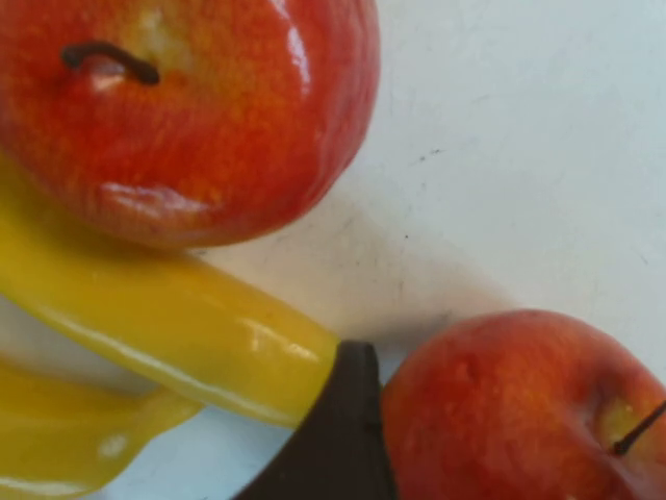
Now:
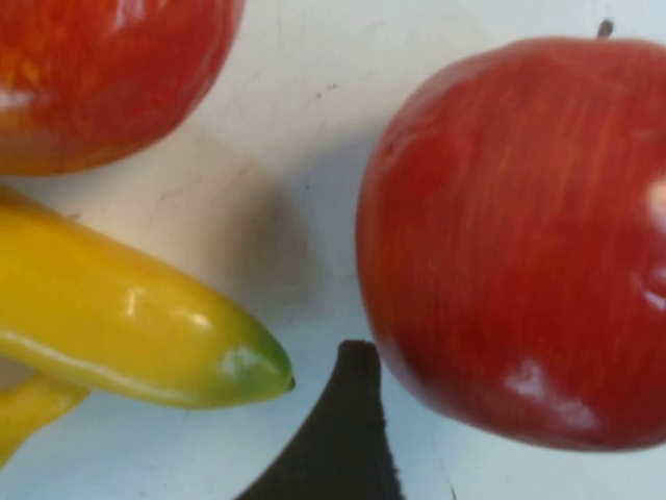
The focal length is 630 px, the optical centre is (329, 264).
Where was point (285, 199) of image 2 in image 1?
[385, 246]
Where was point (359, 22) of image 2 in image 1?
[465, 96]
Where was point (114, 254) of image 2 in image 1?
[242, 297]
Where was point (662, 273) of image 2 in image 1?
out of view
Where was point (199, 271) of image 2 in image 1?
[304, 303]
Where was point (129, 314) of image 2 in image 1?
[254, 350]
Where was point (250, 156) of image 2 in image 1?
[357, 208]
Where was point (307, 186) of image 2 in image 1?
[406, 236]
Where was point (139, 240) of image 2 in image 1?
[255, 274]
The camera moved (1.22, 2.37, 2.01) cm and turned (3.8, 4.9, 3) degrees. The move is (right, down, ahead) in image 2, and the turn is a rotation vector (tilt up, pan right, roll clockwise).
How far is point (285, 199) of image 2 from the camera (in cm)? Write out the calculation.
In image 1: (385, 246)
Lens distortion: small
Corrected for the turn = (385, 246) rotated by (-3.8, -4.9, -3) degrees = (331, 286)
Parallax in y = 286 - 199 = 87 px
Pixels from centre = 286 - 264 = 22 px
Depth = (focal length × move down - pixels from centre × move ahead) / parallax = (630 × 2.37 - 22 × 2.01) / 87 = (1493.1 - 44.22) / 87 = 1448.88 / 87 = 16.7 cm
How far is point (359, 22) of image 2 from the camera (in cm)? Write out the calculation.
In image 1: (465, 96)
Lens distortion: small
Corrected for the turn = (465, 96) rotated by (-3.8, -4.9, -3) degrees = (400, 137)
Parallax in y = 137 - 22 = 115 px
Pixels from centre = 137 - 264 = -127 px
Depth = (focal length × move down - pixels from centre × move ahead) / parallax = (630 × 2.37 - (-127) × 2.01) / 115 = (1493.1 - (-255.27)) / 115 = 1748.37 / 115 = 15.2 cm
